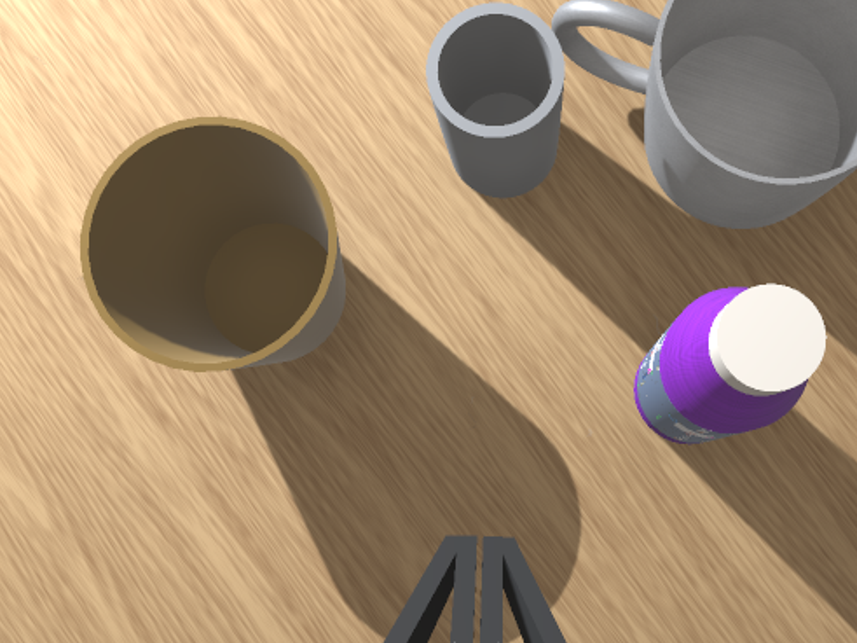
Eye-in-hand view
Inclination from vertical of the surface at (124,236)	10 degrees
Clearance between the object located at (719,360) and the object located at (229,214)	11.7 centimetres
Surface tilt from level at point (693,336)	70 degrees
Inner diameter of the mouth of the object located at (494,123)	4.2 centimetres
